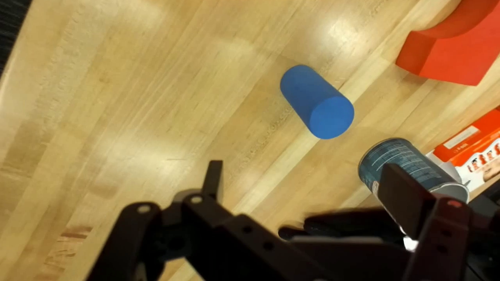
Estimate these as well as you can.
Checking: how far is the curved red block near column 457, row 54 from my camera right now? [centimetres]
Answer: 25.6 centimetres
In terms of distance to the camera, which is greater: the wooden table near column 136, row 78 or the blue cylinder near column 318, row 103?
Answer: the wooden table
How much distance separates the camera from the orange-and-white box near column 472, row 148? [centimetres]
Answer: 34.3 centimetres
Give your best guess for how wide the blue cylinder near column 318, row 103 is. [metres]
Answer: 0.035 metres
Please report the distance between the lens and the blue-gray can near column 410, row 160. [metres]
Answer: 0.309 metres
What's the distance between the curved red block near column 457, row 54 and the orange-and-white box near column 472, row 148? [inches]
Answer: 5.8 inches
